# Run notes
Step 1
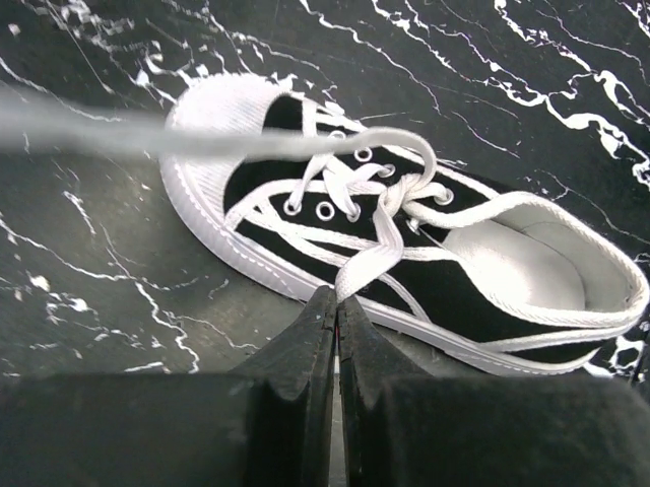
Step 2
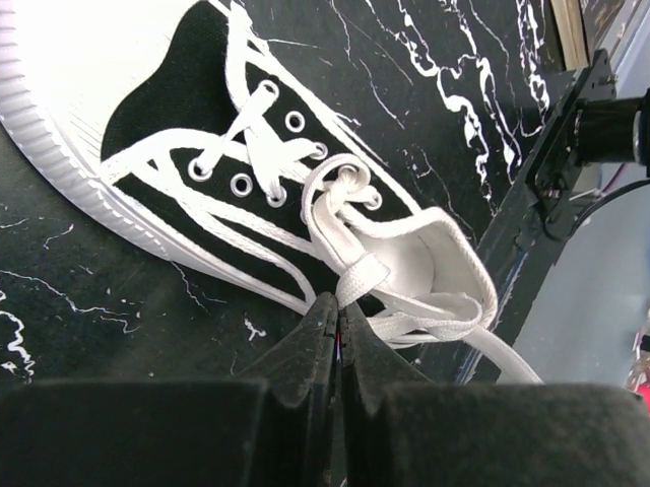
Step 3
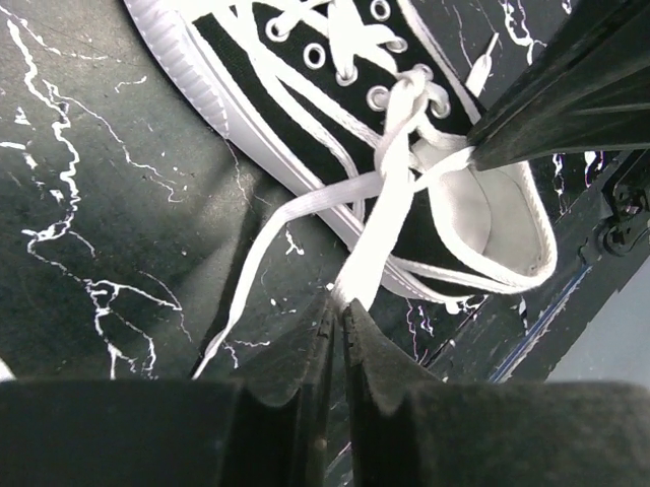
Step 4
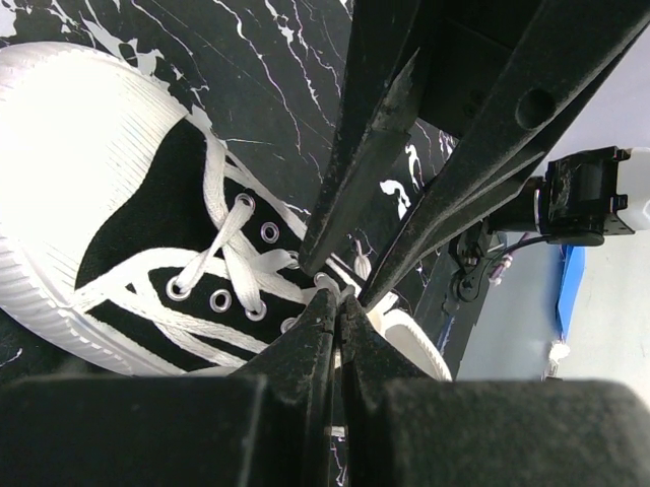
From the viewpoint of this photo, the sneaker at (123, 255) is 14.6 centimeters away.
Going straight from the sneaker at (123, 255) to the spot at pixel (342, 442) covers 22.6 centimeters.
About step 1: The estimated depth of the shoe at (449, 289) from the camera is 18.6 centimeters.
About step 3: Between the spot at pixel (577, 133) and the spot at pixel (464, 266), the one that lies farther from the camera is the spot at pixel (464, 266).
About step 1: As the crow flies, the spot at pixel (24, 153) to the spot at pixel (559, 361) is 29.1 centimeters.
